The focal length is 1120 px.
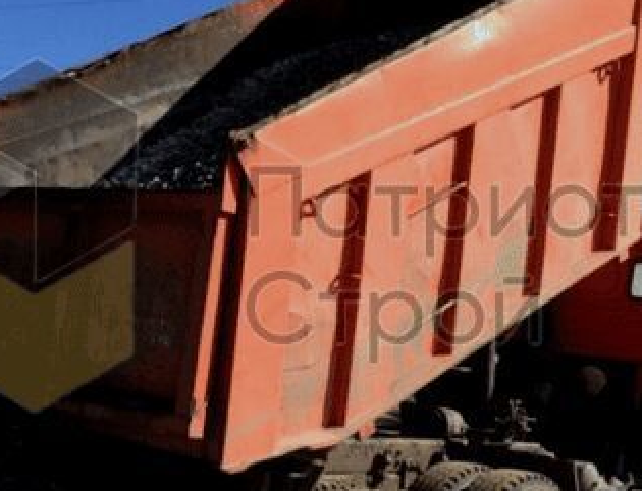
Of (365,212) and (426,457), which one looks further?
(426,457)

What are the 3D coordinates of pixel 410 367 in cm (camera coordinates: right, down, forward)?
(40, 55, 510)

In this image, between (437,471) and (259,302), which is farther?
(437,471)

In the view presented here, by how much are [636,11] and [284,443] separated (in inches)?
130

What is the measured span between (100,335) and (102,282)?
0.71 feet

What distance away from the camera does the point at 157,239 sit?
4321 mm

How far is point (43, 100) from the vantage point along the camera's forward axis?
5.85 meters

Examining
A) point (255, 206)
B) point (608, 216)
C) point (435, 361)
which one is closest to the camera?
point (255, 206)

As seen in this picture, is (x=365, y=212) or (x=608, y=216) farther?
(x=608, y=216)

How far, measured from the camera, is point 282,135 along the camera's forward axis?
4178 mm

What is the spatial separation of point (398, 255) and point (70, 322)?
145 cm

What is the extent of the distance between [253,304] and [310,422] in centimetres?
69

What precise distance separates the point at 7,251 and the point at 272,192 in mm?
1493

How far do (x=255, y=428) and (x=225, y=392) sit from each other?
247mm

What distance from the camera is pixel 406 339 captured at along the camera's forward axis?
5.04 metres

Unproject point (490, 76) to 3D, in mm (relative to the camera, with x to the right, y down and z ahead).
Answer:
(784, -787, 5285)

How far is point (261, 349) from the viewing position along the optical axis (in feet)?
13.8

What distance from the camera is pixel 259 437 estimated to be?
168 inches

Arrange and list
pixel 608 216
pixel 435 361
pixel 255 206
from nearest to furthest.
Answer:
pixel 255 206
pixel 435 361
pixel 608 216

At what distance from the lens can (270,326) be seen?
425cm

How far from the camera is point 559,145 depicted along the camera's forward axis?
19.0 feet

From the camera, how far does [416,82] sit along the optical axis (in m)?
4.85

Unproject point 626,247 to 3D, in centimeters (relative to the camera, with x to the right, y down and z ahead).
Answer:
(171, 1, 641)
